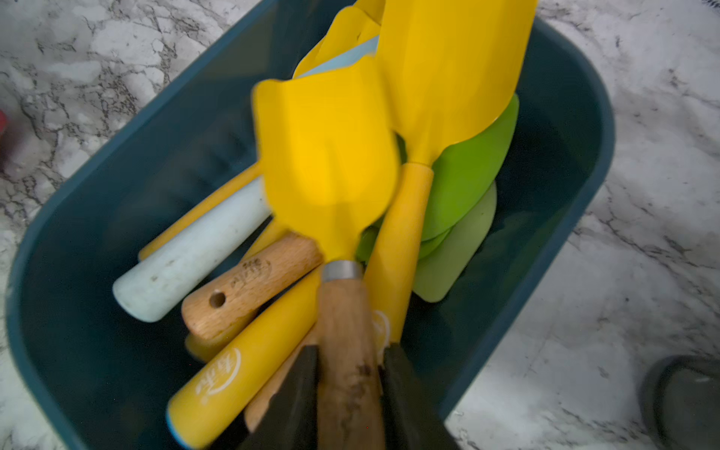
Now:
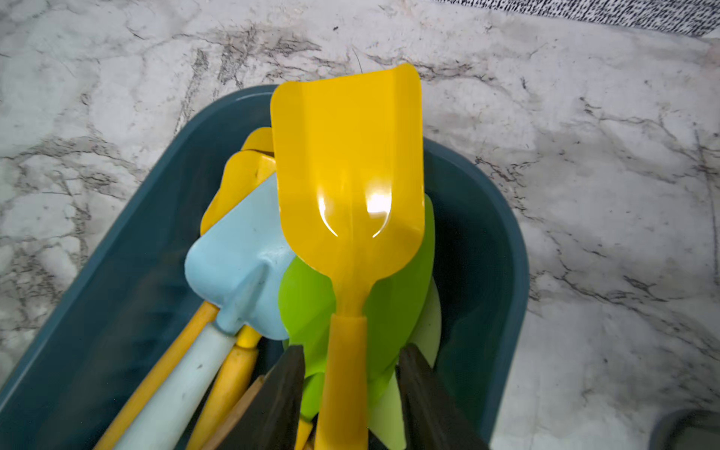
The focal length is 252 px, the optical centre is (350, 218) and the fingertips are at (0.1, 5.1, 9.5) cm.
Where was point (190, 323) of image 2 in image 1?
[254, 165]
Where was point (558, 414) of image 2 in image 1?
[572, 330]
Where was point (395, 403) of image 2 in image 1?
[439, 267]
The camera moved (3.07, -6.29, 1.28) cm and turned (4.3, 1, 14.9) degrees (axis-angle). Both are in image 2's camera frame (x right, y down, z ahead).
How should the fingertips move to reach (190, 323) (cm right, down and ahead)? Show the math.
In image 1: (254, 165)
Lens distortion: small, but non-square pixels can throw off triangulation
Estimated depth ≈ 13.4 cm
Right of the camera ≈ -8.5 cm
Down from the camera ≈ 5.2 cm
From the fingertips = (right, down, depth) - fingertips = (-8.5, 5.2, 13.4) - (0.1, 5.1, 9.5) = (-8.6, 0.1, 3.9) cm
If I closed now, would that point be between the fingertips? no
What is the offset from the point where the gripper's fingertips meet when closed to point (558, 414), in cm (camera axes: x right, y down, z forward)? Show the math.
In image 1: (572, 330)
Lens distortion: small
Without the rotation = (572, 330) rotated by (-4.3, -1, -14.9) degrees = (594, 289)
Shift in y = 289 - 414 = -125 px
Pixels from centre = 289 - 218 = 71 px
Depth = (focal length * move down - pixels from centre * move ahead) / shift = (252 * (-6.29) - 71 * 1.28) / (-125) = (-1585.08 - 90.88) / (-125) = -1675.96 / (-125) = 13.4 cm
Right of the camera ≈ 11.1 cm
Down from the camera ≈ 9.8 cm
From the fingertips = (right, down, depth) - fingertips = (11.1, 9.8, 13.4) - (0.1, 5.1, 9.5) = (11.0, 4.7, 3.9) cm
If I closed now, would that point be between the fingertips? no
